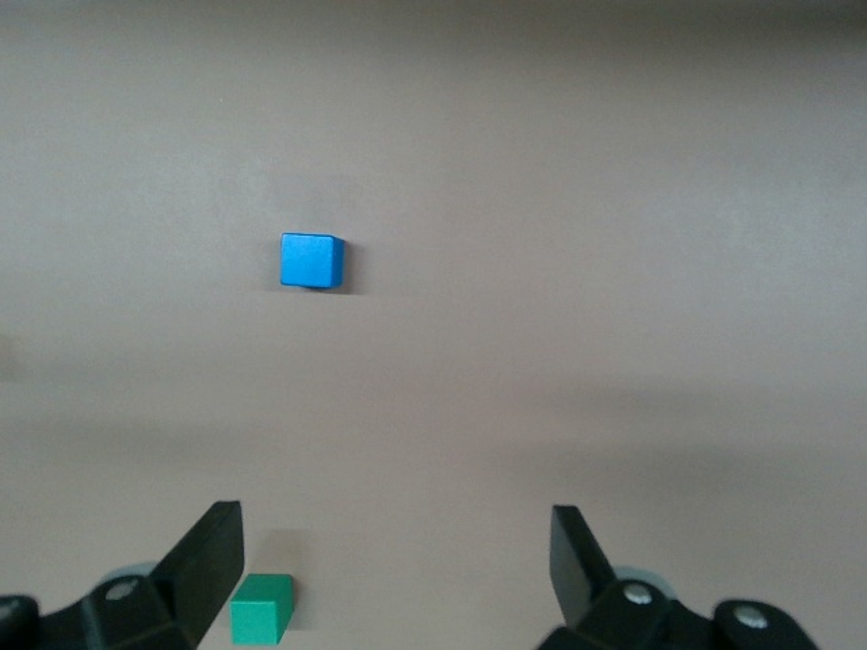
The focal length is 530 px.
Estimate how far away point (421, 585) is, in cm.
57.3
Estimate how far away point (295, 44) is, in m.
0.52
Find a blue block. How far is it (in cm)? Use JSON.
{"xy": [312, 260], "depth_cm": 49.0}
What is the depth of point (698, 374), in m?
0.54
